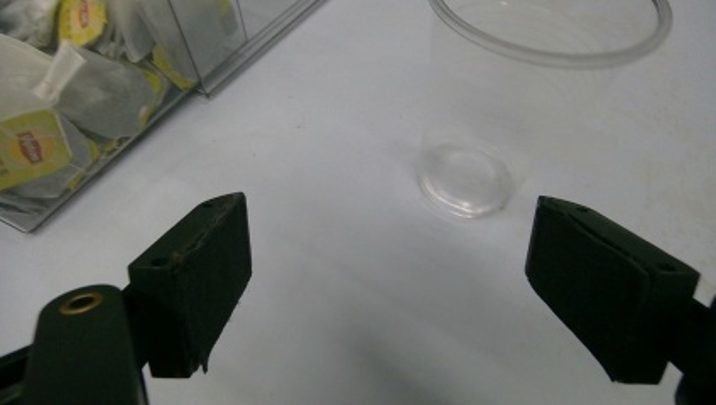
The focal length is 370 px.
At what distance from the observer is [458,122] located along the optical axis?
0.21m

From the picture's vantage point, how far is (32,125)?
5.78 inches

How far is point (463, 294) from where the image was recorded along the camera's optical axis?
155mm

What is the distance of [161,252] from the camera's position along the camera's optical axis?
0.221ft

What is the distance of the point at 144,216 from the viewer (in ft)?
0.57

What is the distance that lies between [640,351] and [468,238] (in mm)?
104

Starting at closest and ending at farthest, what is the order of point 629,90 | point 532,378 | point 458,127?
point 532,378 < point 458,127 < point 629,90

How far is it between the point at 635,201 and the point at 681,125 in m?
0.07

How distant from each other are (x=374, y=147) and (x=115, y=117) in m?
0.13

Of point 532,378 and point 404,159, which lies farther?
point 404,159

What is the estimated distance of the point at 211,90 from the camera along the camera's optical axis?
21.8 cm

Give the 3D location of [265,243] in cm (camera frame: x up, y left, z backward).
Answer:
(-1.9, 4.2, -16.7)

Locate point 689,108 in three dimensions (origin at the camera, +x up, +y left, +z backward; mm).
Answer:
(57, -202, -222)

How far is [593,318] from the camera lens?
75mm

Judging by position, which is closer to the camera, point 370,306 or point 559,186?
point 370,306

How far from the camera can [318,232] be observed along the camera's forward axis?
171mm

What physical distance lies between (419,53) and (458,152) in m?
0.09
